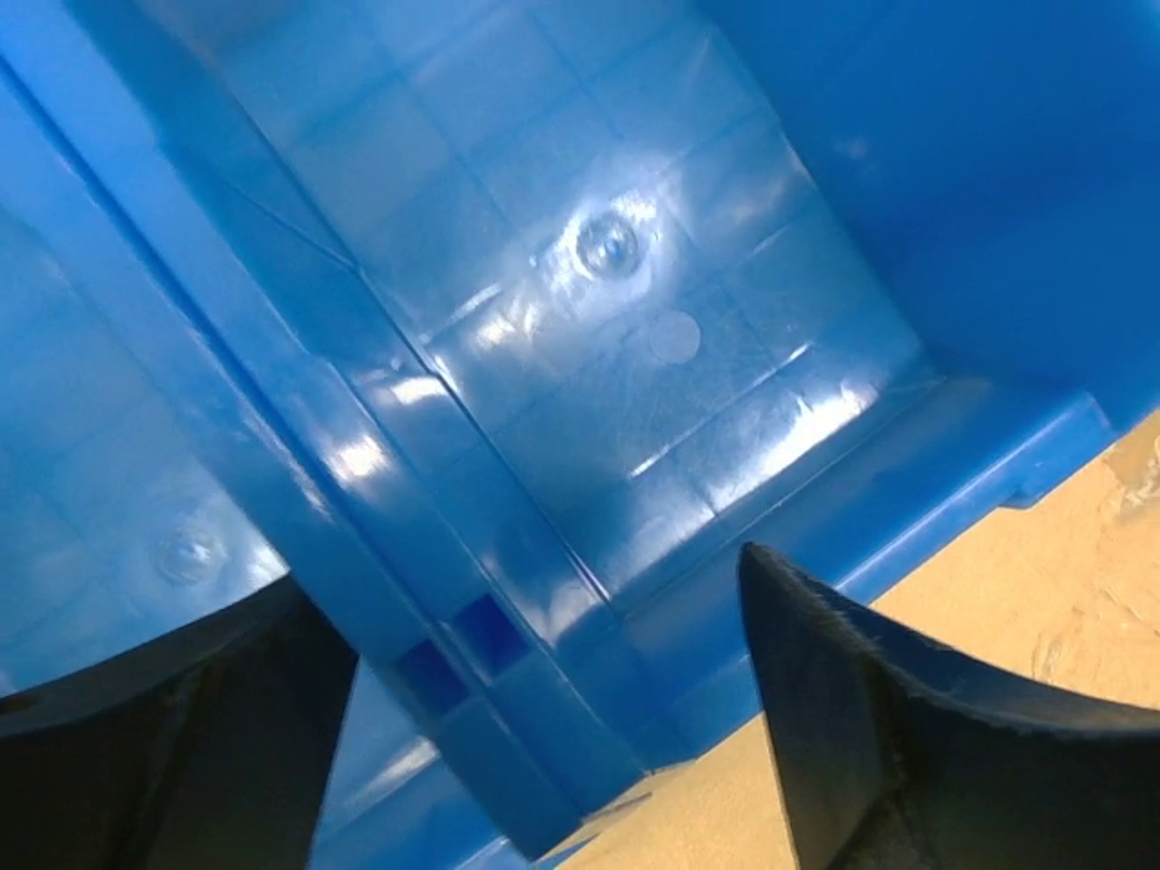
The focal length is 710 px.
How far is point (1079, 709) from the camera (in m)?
0.066
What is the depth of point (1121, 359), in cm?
15.4
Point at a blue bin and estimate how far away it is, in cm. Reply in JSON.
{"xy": [530, 303], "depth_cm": 20.8}
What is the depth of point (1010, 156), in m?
0.148
